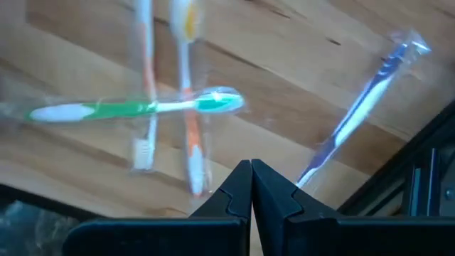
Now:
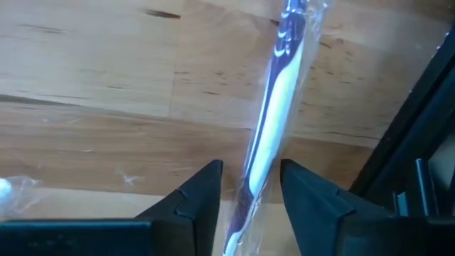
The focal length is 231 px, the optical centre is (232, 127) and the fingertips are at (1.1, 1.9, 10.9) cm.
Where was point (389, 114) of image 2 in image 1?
[424, 122]
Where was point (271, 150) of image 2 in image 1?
[352, 127]
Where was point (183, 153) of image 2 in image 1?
[304, 113]
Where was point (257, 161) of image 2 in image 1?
[342, 128]
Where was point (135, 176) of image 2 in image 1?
[273, 118]
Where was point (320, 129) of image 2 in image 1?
[382, 120]
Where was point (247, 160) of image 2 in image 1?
[337, 127]
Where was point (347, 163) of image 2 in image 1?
[387, 146]
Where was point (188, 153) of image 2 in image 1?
[307, 113]
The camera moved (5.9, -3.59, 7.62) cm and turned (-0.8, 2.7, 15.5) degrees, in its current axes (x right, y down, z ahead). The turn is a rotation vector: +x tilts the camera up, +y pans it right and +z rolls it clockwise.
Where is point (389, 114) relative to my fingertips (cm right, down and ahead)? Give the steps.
In image 1: (424, 122)
Lens distortion: too large to triangulate
Estimated depth ≈ 9.4 cm
Right of the camera = (x - centre x) · depth / focal length = (389 - 232) · 9.4 / 231 = 6.4 cm
Down from the camera = (y - centre y) · depth / focal length = (114 - 127) · 9.4 / 231 = -0.5 cm
From the fingertips = (right, down, depth) - fingertips = (6.4, -0.5, 9.4) - (1.1, 1.9, 10.9) = (5.3, -2.4, -1.5) cm
Would the fingertips close on that exact spot? no
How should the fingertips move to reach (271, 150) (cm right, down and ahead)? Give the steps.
In image 1: (352, 127)
Lens distortion: small
Corrected for the turn = (352, 127) rotated by (0.8, -2.7, -15.5) degrees = (334, 94)
Parallax in x = 334 - 271 = 63 px
Pixels from centre = 334 - 232 = 102 px
Depth = (focal length · move right - pixels from centre · move ahead) / parallax = (231 · 5.9 - 102 · 7.62) / 63 = (1362.9 - 777.24) / 63 = 585.66 / 63 = 9.3 cm
Right of the camera = (x - centre x) · depth / focal length = (271 - 232) · 9.3 / 231 = 1.6 cm
Down from the camera = (y - centre y) · depth / focal length = (150 - 127) · 9.3 / 231 = 0.9 cm
From the fingertips = (right, down, depth) - fingertips = (1.6, 0.9, 9.3) - (1.1, 1.9, 10.9) = (0.5, -1.0, -1.6) cm
Would the fingertips close on that exact spot? maybe
